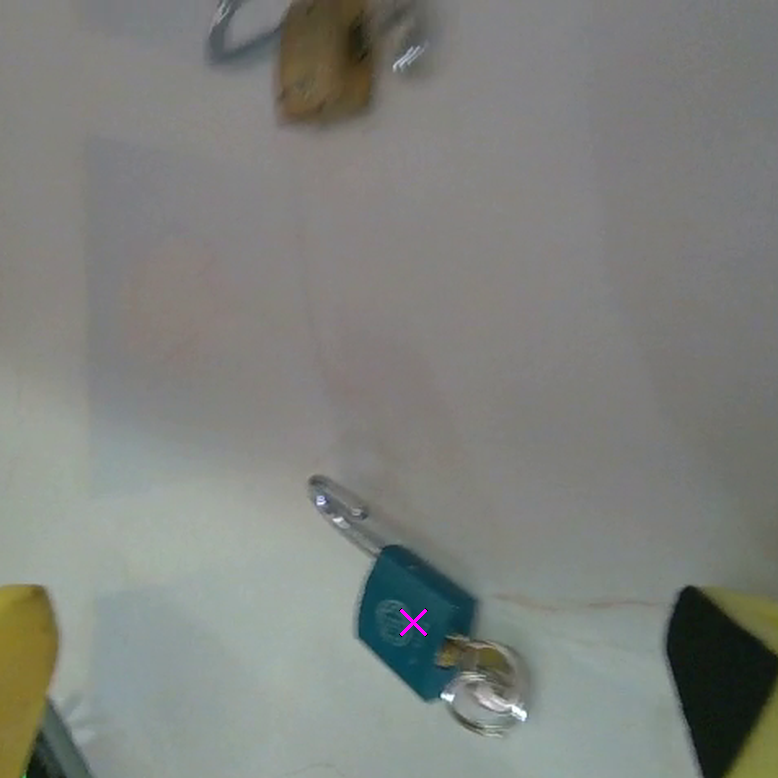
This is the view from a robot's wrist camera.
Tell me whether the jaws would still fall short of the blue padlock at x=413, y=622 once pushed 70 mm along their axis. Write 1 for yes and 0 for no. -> 0
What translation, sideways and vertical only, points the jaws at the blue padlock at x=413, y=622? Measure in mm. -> right by 11 mm, down by 35 mm
